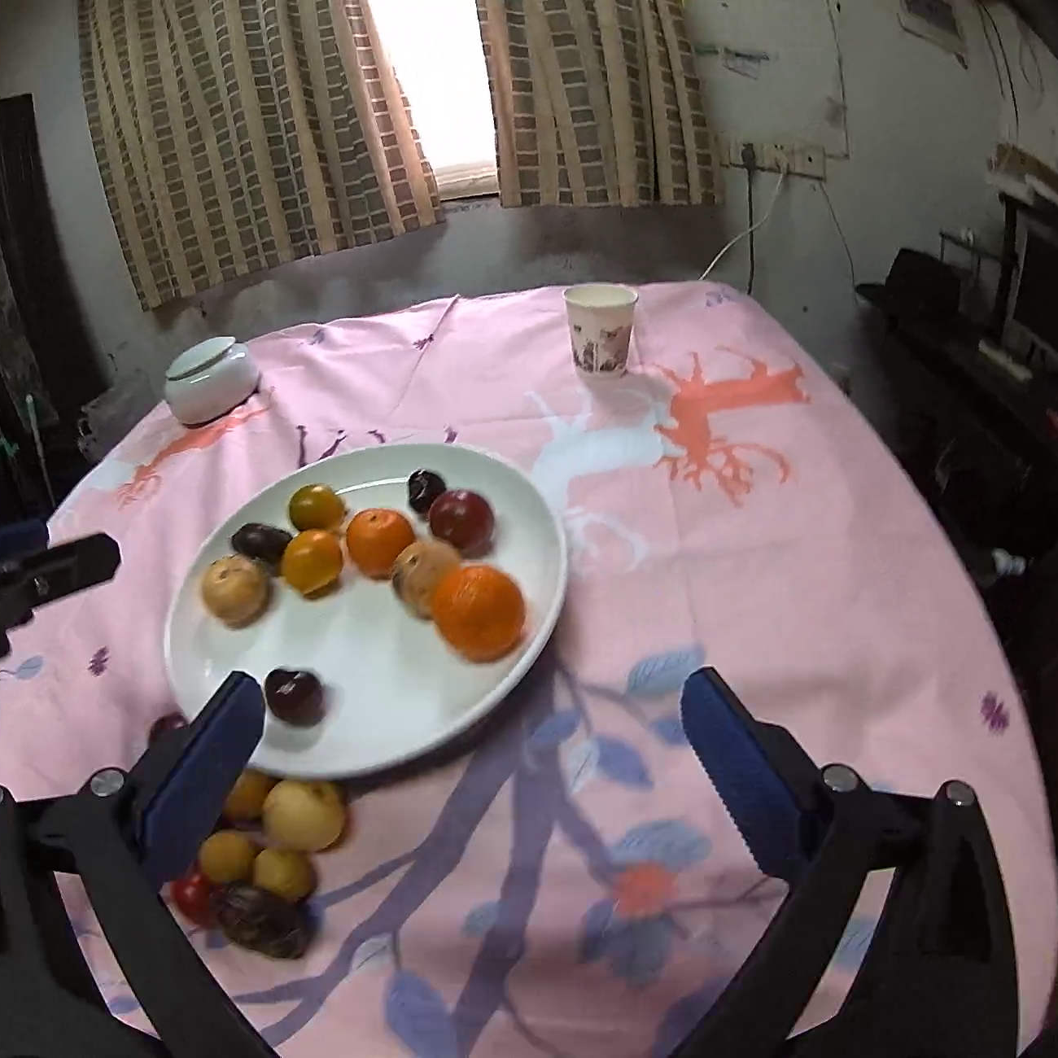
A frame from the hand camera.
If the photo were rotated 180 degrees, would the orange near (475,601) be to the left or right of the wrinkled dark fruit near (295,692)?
Left
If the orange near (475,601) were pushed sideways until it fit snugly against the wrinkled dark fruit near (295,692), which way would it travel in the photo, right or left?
Left
